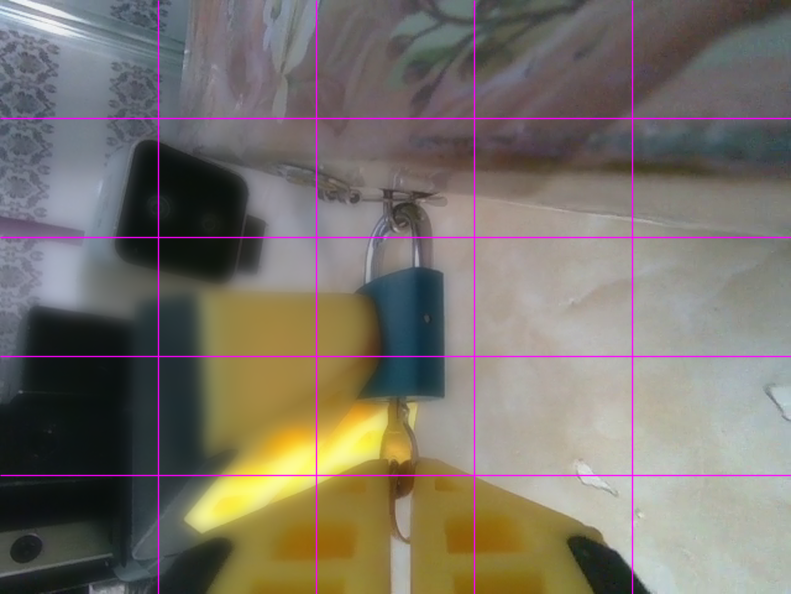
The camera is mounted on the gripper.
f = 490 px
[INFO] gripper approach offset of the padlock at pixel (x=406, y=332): 1.4 cm
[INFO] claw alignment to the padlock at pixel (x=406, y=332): 0.1 cm right / 2.6 cm up
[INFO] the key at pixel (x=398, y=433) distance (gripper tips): 1.0 cm
